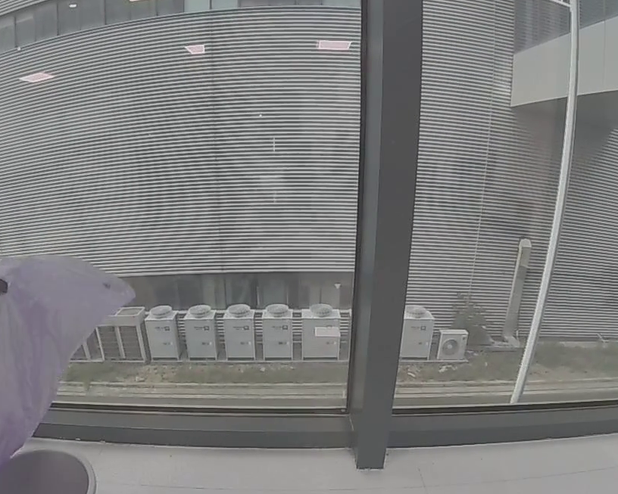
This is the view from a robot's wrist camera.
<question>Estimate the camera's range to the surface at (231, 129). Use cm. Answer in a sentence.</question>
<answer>Relative to the camera, the surface at (231, 129) sits at a depth of 79.2 cm.</answer>
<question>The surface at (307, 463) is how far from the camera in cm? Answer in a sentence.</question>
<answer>The distance between the lens and the surface at (307, 463) is 78.7 cm.</answer>
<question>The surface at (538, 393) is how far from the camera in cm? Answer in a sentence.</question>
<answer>From where the picture was taken, the surface at (538, 393) is about 90.6 cm away.</answer>
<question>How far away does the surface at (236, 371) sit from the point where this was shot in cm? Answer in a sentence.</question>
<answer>The distance between the lens and the surface at (236, 371) is 88.3 cm.</answer>
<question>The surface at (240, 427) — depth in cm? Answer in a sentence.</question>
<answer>Relative to the camera, the surface at (240, 427) sits at a depth of 84.6 cm.</answer>
